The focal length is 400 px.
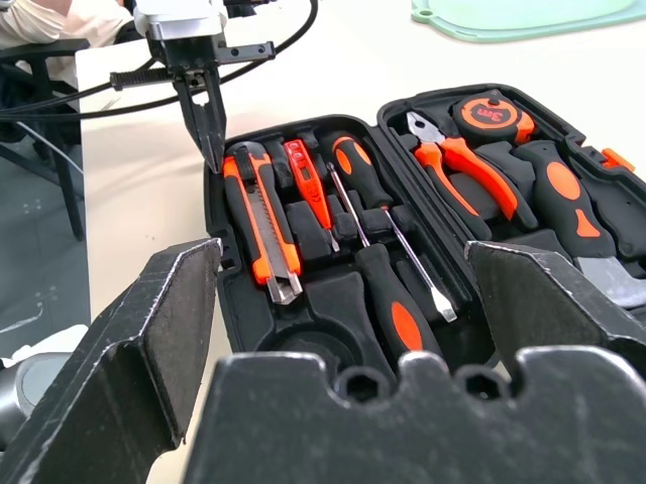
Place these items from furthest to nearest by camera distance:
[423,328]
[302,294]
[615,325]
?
[302,294] → [423,328] → [615,325]

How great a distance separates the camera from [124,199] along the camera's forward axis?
343 mm

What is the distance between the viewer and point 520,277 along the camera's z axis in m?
0.08

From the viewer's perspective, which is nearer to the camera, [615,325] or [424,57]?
[615,325]

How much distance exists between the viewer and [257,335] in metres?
0.22

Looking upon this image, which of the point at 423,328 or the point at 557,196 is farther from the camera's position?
the point at 557,196

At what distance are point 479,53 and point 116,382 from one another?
0.53 metres

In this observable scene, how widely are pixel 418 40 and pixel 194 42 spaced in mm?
344

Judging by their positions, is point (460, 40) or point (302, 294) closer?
point (302, 294)

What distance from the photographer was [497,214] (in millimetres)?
277

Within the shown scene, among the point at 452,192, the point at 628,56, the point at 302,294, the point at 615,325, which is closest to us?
the point at 615,325

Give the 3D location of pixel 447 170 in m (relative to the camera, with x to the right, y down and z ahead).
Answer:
(0.100, -0.053, 0.310)

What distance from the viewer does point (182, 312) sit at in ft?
0.23

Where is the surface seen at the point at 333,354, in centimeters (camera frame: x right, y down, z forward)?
(0.8, 6.2, 21.7)

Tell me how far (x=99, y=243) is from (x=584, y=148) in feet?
1.24

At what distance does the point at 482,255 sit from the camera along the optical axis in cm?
9.4

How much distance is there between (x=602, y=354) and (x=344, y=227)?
222 mm

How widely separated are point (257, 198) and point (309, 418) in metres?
0.25

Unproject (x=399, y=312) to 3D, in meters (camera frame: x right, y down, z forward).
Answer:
(0.045, 0.040, 0.220)

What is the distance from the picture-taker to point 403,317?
0.22 meters

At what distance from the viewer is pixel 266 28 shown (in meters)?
0.57

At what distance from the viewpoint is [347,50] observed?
505 mm
